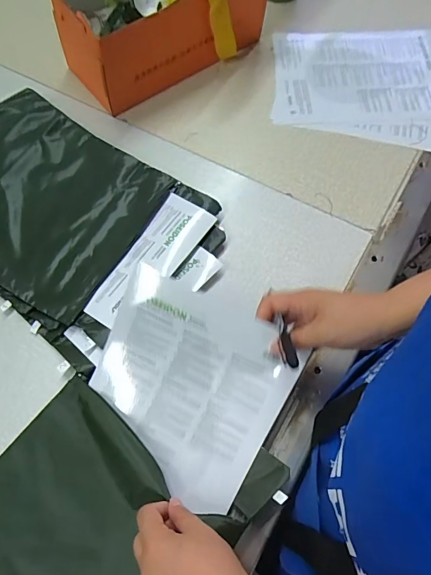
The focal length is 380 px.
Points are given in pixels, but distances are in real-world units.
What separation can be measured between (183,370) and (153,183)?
0.28 meters

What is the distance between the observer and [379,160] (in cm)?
65.8

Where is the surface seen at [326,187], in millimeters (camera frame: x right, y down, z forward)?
(160, -140, 619)

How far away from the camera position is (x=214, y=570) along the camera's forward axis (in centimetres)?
27.2

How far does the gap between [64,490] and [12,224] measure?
35.2cm

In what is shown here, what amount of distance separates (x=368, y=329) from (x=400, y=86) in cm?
56.3

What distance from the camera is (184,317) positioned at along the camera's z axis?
1.376ft

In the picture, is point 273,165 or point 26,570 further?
point 273,165

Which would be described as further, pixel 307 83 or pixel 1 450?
pixel 307 83

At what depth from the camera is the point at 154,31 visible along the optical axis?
598 millimetres

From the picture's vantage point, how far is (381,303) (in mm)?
374

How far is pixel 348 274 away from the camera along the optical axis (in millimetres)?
549

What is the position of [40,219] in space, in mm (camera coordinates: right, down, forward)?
(-244, -91, 534)

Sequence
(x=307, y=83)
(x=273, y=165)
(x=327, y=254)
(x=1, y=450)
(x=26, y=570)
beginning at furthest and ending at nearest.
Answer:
(x=307, y=83), (x=273, y=165), (x=327, y=254), (x=1, y=450), (x=26, y=570)

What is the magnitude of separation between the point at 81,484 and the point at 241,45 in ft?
2.41

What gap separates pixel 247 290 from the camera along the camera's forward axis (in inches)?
20.35

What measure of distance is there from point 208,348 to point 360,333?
0.502ft

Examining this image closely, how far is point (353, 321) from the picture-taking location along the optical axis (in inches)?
14.43

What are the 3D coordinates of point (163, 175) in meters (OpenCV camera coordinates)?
(-0.077, -0.152, 0.573)

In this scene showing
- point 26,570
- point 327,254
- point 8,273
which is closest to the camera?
point 26,570

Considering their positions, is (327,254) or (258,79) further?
(258,79)

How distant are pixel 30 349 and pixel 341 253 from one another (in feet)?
1.44

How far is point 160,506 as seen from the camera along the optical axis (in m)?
0.33
